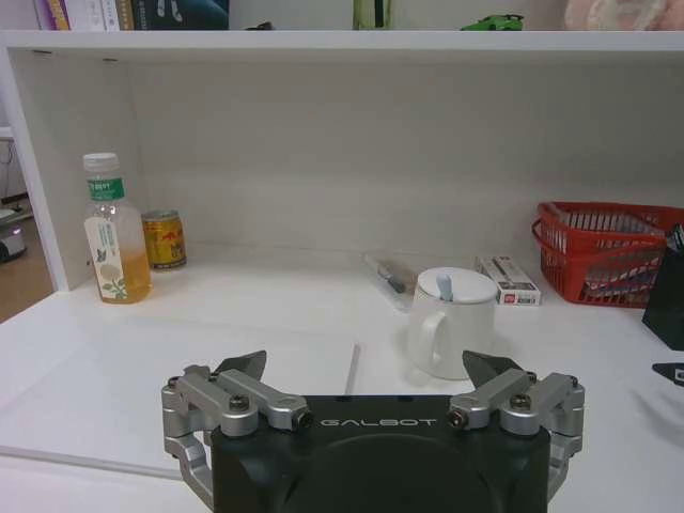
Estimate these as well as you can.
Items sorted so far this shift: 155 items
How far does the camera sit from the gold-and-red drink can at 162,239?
The gold-and-red drink can at 162,239 has a depth from the camera of 67.6cm.
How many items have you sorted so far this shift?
155 items
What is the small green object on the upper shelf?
A toy car
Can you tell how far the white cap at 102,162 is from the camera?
The distance between the camera and the white cap at 102,162 comes out to 53.4cm.
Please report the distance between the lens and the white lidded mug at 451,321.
The z-distance from the camera to the white lidded mug at 451,321 is 42.4cm.
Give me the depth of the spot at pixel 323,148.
The spot at pixel 323,148 sits 73.7cm from the camera.
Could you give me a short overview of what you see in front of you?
I'm looking at a white shelf unit with a few everyday items on its main surface, including a drink bottle, a can, a lidded mug, a small box and a red basket. A flat white board lies on the left, and part of an upper shelf with books and a green toy car shows at the top. My own gripper is at the bottom of the view.
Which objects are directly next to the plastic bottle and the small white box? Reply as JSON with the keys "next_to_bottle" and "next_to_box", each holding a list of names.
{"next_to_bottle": ["drink can"], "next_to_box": ["white mug", "red basket"]}
